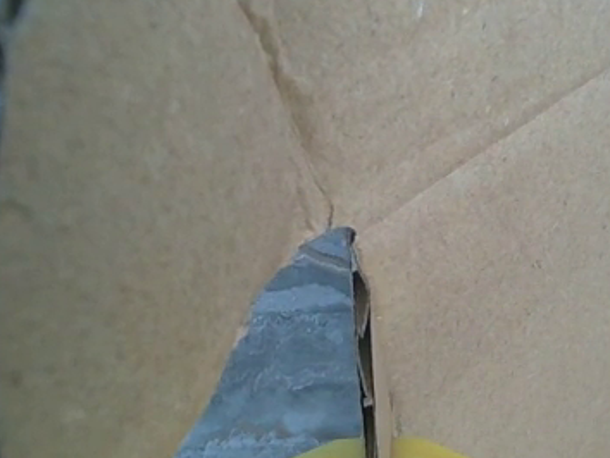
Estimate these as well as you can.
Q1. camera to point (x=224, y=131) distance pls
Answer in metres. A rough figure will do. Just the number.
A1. 0.06

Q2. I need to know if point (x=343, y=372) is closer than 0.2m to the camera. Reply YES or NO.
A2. NO.

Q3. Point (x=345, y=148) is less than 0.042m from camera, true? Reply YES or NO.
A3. NO.

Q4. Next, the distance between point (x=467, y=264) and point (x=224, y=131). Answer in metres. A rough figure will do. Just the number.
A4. 0.05

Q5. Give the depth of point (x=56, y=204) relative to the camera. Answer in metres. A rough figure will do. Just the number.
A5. 0.05

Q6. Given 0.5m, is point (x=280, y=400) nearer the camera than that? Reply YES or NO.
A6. YES.

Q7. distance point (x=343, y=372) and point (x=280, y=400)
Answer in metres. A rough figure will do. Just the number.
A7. 0.03

